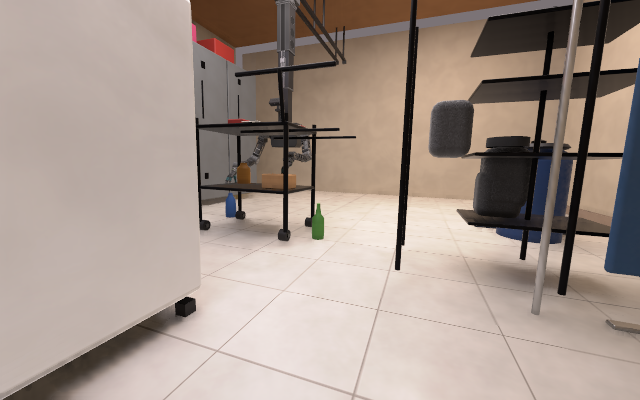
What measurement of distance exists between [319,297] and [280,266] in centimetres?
39.9

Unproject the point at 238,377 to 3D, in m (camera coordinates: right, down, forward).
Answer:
(-0.215, 0.468, 0.699)

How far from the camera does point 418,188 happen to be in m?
5.017

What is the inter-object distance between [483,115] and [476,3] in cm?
165.2

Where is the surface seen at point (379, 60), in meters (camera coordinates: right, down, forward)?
(1.122, -2.630, 4.994)

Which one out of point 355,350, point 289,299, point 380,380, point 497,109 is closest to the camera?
point 380,380

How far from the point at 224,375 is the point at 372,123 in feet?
16.545

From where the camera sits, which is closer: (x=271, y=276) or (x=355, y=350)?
(x=355, y=350)

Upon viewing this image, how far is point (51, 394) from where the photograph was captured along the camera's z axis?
2.087ft

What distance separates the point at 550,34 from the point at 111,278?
2.016m

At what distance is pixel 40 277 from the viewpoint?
558 millimetres

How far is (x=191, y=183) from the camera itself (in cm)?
91.5

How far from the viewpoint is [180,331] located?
883 mm

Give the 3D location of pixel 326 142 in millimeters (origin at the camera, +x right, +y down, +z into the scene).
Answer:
(136, -1202, 5538)

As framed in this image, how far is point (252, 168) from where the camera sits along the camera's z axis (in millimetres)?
4343

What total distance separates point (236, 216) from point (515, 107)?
470.9 cm

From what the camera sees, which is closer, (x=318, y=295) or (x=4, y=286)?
(x=4, y=286)

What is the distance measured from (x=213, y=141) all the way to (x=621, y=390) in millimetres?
3766

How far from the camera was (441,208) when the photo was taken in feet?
12.039

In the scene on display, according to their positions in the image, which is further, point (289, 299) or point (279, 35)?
point (279, 35)

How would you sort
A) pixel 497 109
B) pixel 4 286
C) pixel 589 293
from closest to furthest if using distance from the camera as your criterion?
pixel 4 286 < pixel 589 293 < pixel 497 109

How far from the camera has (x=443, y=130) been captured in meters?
1.480

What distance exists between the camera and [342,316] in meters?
0.992
